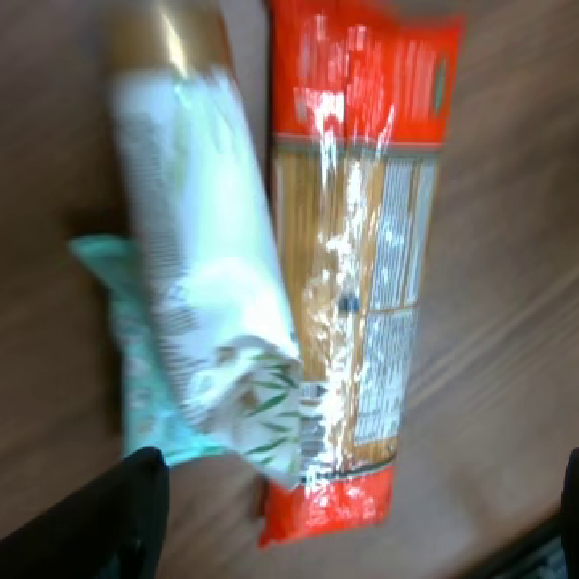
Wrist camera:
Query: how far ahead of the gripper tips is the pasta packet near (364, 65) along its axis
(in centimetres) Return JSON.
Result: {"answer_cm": 17.4}
